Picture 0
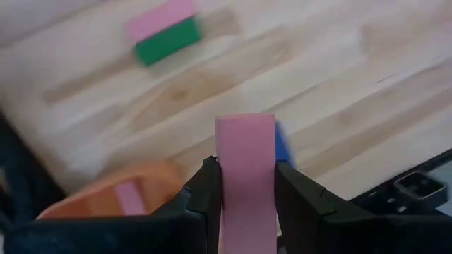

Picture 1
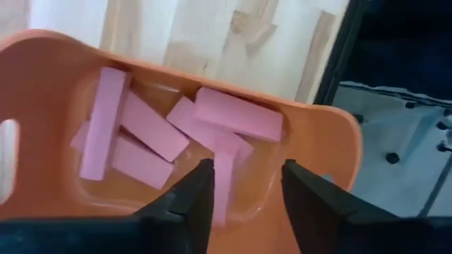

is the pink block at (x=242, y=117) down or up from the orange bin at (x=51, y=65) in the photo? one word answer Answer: Down
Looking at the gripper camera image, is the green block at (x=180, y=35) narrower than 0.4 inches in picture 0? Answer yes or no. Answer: No
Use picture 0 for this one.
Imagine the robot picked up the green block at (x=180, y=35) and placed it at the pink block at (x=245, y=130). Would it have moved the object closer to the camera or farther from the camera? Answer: Closer
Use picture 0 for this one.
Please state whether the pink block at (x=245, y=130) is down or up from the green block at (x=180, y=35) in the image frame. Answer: Down
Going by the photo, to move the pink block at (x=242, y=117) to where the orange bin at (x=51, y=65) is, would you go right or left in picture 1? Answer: Left
